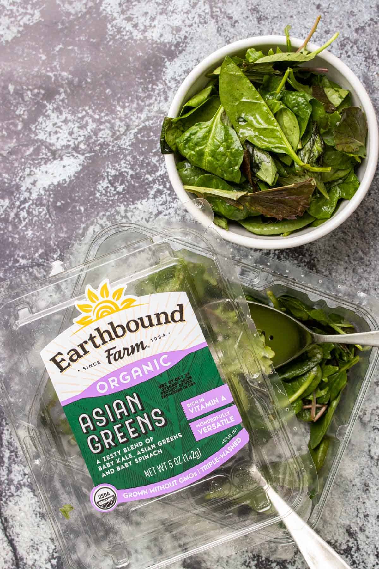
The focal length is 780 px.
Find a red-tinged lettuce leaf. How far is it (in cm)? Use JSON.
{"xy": [266, 199], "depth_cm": 51.6}
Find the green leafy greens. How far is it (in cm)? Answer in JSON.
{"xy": [270, 140], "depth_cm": 50.9}
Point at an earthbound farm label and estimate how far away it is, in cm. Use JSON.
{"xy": [141, 394], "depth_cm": 49.5}
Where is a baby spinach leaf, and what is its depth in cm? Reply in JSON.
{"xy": [251, 113], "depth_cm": 51.2}
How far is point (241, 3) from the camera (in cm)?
58.7
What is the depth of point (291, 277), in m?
0.560
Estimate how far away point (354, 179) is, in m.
0.529
